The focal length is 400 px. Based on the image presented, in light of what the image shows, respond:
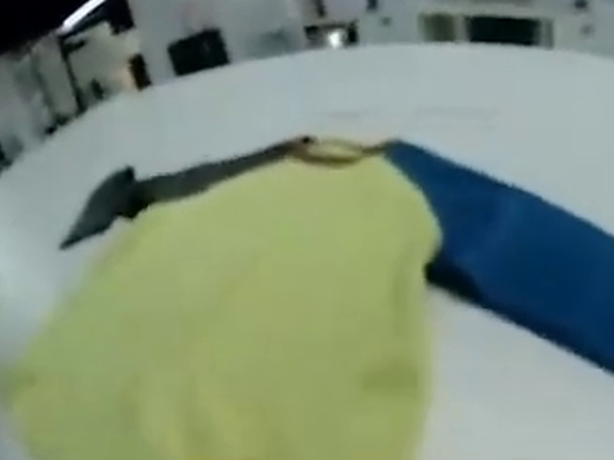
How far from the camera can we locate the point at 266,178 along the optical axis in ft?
1.333

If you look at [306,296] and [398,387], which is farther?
[306,296]

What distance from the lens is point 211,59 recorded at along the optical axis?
8.374ft

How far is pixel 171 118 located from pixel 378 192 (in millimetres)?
645

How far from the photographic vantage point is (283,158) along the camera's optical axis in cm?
46.0

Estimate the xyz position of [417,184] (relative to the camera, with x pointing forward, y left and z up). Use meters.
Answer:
(0.343, -0.097, 0.042)

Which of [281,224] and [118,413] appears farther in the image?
[281,224]

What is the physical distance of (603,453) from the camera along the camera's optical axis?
0.388 ft

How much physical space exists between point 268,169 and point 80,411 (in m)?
0.301

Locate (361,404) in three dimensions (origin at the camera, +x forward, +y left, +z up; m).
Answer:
(0.182, -0.025, -0.086)

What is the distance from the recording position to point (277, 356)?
0.222 m

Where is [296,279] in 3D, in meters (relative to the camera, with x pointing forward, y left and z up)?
(0.268, 0.007, -0.033)

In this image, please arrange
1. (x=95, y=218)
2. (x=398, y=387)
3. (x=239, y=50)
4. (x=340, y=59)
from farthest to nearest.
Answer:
(x=239, y=50) > (x=340, y=59) > (x=95, y=218) > (x=398, y=387)

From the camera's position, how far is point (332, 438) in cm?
17.2

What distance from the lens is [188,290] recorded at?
295mm

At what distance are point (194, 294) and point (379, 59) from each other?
0.743 m

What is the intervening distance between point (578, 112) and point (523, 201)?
276 millimetres

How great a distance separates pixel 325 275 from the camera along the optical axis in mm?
262

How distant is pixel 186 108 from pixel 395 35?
71.19 inches

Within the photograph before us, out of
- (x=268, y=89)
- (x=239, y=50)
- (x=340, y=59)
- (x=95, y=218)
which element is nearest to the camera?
(x=95, y=218)

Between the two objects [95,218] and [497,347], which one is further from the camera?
[95,218]

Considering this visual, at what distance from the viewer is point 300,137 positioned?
50.4 centimetres

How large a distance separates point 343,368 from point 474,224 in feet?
0.510
